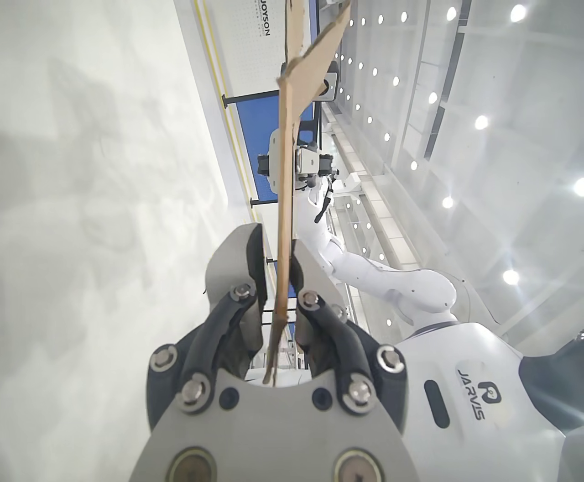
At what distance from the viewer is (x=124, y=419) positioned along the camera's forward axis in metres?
0.216

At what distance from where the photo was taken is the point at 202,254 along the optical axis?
45.5cm

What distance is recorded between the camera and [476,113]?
11.111ft

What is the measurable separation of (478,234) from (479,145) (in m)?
1.531

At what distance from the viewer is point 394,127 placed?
5.183m

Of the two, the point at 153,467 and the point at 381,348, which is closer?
the point at 153,467

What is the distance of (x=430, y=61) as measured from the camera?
3.878 meters

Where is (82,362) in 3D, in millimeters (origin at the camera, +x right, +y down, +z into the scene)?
(-172, 103, 178)

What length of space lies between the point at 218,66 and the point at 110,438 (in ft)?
10.122

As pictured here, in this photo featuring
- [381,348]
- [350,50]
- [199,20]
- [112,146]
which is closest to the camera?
[381,348]

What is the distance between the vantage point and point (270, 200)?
11.485ft

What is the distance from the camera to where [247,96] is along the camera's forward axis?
2466mm

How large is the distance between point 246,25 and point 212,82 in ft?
2.107

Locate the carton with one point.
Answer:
(287, 159)

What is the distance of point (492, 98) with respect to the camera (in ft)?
10.053

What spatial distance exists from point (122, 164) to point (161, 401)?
0.274 metres

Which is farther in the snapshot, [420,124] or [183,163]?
[420,124]

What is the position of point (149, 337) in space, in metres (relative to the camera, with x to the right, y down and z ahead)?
(-0.166, 0.118, 0.273)
